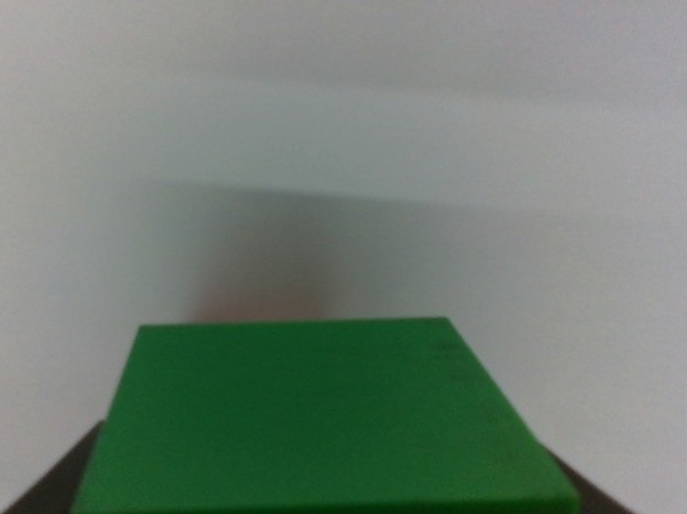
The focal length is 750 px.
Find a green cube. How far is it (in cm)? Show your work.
Position in the image: (324, 456)
Edge pixels: (90, 457), (551, 457)
Apparent size = 551 - 90 = 461 px
Physical size ≈ 5.9 cm
Distance = focal length * physical size / apparent size = 750 * 5.9 / 461 = 9.6 cm
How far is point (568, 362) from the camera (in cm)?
23.3
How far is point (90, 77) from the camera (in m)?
0.22
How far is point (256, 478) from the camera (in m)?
0.09
